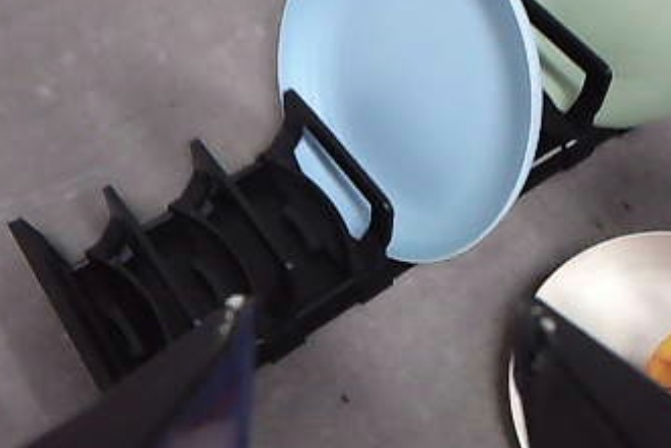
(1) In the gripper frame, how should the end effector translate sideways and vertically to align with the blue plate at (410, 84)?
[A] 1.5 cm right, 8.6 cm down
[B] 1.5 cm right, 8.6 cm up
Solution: [A] 1.5 cm right, 8.6 cm down
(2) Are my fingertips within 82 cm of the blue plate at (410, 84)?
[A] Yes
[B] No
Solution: [A] Yes
